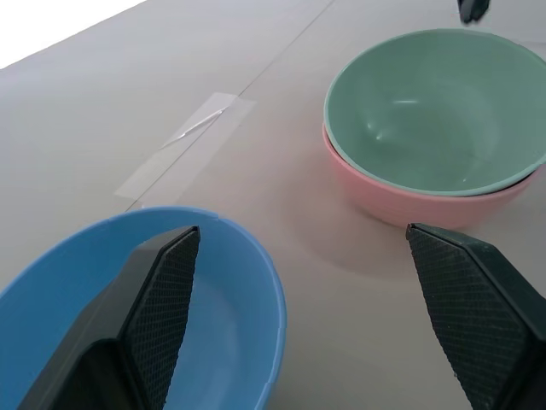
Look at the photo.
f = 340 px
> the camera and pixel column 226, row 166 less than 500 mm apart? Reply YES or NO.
YES
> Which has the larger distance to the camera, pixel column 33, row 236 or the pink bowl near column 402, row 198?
Pixel column 33, row 236
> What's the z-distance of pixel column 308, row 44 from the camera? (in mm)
Roughly 453 mm
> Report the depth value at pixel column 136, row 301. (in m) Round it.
Roughly 0.06 m
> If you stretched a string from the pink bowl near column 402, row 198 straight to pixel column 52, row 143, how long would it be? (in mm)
Roughly 390 mm
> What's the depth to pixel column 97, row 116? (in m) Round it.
Roughly 0.41 m
